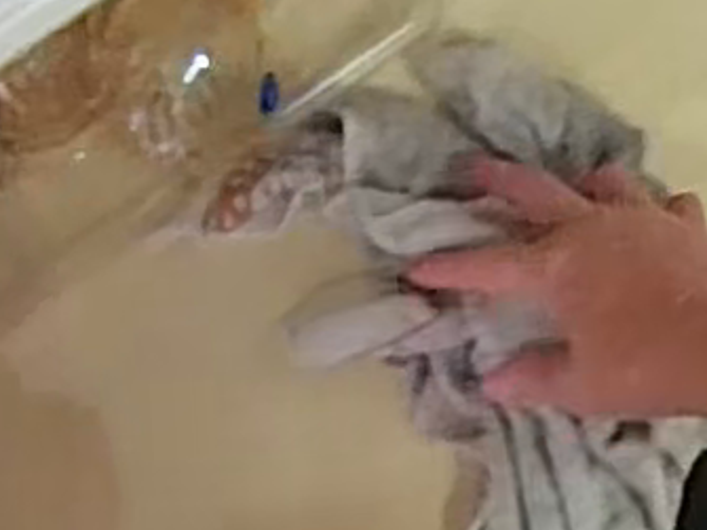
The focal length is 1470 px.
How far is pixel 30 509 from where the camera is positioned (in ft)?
2.090

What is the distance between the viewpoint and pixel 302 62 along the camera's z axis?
0.702 meters

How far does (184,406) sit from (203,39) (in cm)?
16.5

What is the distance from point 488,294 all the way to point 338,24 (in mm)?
168

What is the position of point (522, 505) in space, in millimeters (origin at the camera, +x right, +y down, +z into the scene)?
(72, 103, 632)

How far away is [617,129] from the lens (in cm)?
66.1

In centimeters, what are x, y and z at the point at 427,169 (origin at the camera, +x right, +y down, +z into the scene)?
(3.3, -4.2, 66.2)

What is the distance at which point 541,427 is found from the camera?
63.2cm

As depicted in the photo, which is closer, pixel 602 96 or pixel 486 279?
pixel 486 279

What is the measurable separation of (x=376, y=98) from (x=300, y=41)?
63 mm

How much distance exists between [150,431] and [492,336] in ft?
0.540

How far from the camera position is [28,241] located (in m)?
0.686

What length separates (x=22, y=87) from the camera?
0.653m

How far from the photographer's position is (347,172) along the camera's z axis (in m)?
0.658

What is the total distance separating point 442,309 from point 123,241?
156 millimetres

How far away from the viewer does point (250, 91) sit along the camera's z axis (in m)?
0.656

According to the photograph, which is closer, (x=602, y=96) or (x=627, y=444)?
(x=627, y=444)

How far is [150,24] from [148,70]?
0.069 ft

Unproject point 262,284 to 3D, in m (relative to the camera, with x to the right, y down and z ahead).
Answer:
(-0.042, 0.009, 0.676)

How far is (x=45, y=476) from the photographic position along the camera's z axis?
640 millimetres
